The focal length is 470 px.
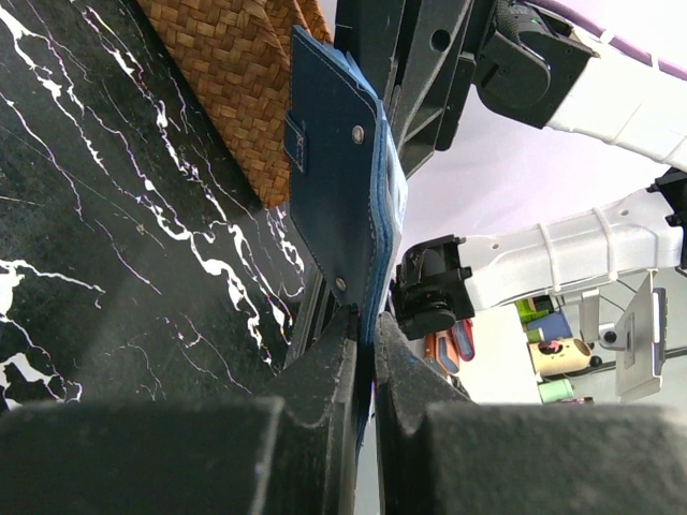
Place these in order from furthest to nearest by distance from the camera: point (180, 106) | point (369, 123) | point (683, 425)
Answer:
1. point (180, 106)
2. point (369, 123)
3. point (683, 425)

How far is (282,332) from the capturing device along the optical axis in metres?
0.395

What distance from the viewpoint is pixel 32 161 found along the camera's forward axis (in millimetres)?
220

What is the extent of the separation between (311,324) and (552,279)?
0.763 feet

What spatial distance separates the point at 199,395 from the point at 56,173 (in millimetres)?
142

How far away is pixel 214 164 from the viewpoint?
1.196 feet

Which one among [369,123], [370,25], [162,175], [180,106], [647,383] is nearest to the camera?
[369,123]

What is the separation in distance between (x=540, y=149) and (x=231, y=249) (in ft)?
1.736

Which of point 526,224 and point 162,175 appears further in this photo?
point 526,224

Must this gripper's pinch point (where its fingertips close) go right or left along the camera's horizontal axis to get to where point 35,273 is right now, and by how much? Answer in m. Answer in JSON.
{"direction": "left", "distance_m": 0.139}

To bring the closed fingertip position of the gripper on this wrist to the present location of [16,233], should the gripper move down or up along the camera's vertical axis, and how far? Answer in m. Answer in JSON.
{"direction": "up", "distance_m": 0.029}

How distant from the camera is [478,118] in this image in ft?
2.186

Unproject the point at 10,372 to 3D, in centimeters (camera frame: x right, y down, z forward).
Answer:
(-12.9, 4.5, 18.6)

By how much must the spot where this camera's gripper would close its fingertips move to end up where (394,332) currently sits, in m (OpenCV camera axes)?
(0.006, 0.000, -0.032)

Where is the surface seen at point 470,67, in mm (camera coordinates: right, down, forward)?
(62, -92, 221)

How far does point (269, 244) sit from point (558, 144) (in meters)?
0.494

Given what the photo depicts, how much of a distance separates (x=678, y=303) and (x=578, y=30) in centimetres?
333.5

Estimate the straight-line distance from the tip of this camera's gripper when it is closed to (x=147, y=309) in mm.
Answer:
159

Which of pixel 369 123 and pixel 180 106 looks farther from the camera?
pixel 180 106

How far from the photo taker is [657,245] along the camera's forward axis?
389 mm

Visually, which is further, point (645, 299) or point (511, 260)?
point (645, 299)

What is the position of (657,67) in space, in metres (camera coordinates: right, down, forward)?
(0.223, -0.136, 0.314)

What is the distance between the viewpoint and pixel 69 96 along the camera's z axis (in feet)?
0.818

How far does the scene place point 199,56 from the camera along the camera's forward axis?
334mm

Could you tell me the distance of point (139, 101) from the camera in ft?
0.986

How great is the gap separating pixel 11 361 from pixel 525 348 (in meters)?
2.903

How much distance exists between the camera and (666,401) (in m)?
2.600
